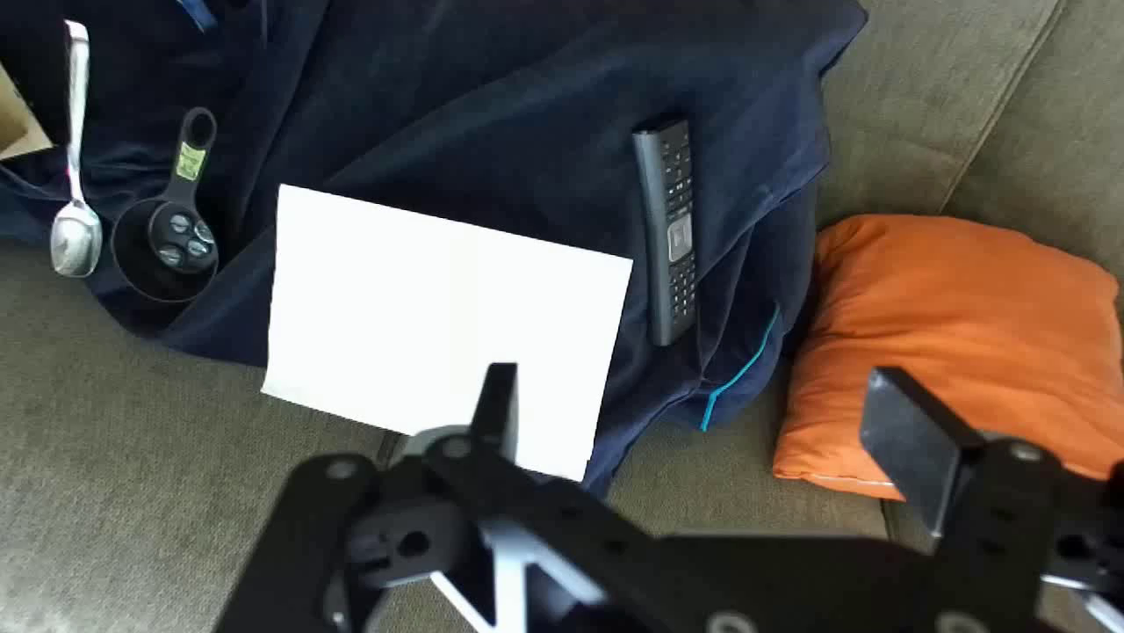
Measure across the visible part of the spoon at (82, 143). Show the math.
Actual size ≈ 19.9 cm
Opposite edges: (74, 278), (89, 41)
Size in the image = sqrt((89 - 74)^2 + (278 - 41)^2) = 237 px
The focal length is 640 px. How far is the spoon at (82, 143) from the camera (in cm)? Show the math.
Depth = focal length * actual size / size in the image = 640 * 19.9 / 237 = 53.7 cm
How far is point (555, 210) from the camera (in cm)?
49.7
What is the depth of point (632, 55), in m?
0.48
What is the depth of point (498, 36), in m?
0.50
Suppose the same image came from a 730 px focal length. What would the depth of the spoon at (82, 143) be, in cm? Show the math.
Depth = focal length * actual size / size in the image = 730 * 19.9 / 237 = 61.3 cm
